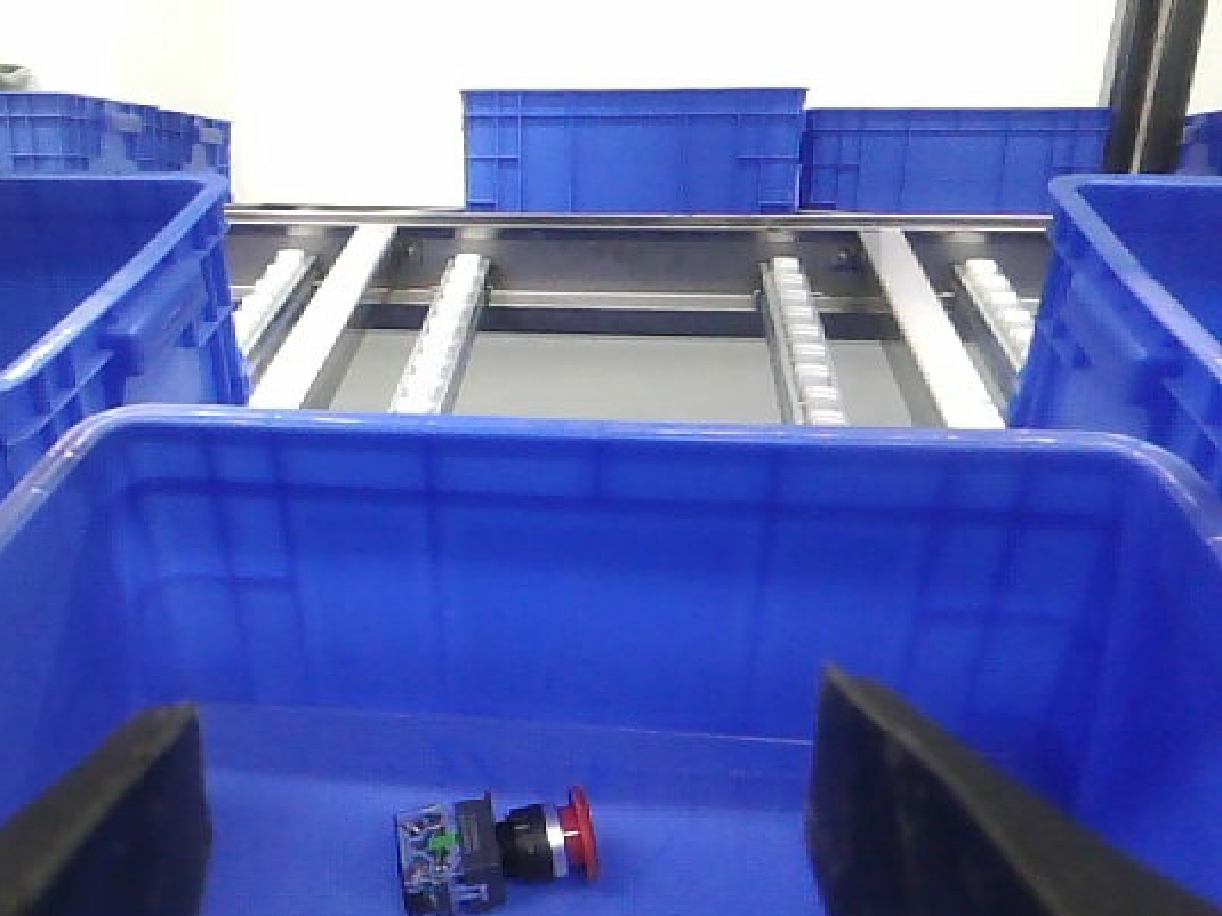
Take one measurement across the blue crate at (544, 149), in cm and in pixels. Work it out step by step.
Real span ≈ 39.1 cm
Opposite edges: (467, 150), (798, 150)
Apparent span = 798 - 467 = 331 px
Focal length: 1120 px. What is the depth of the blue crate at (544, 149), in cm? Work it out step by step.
Depth = focal length × real span / apparent span = 1120 × 39.1 / 331 = 132.3 cm
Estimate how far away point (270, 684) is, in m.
0.525
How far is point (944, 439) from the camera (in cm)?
42.1
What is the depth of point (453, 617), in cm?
49.1
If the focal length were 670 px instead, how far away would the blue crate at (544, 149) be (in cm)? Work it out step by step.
Depth = focal length × real span / apparent span = 670 × 39.1 / 331 = 79.1 cm
